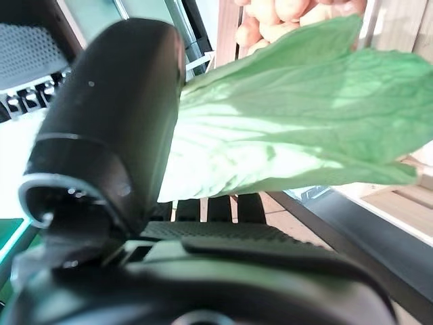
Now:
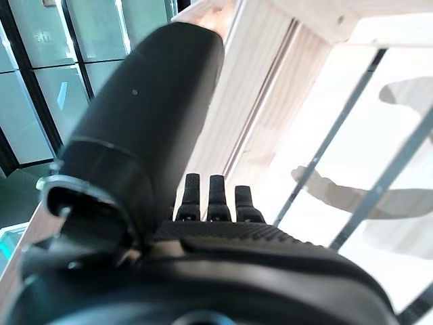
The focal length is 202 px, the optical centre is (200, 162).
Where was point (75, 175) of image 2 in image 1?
on the gripper
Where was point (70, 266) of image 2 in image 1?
on the gripper
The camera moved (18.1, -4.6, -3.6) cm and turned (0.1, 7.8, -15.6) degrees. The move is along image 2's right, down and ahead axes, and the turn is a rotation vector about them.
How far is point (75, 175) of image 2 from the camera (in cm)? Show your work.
Same point in image 1: it moves with the camera, so can't triangulate
Depth by eye ≈ 4.9 cm
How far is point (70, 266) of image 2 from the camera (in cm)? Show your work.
Same point in image 1: it moves with the camera, so can't triangulate
Depth by eye ≈ 4.9 cm
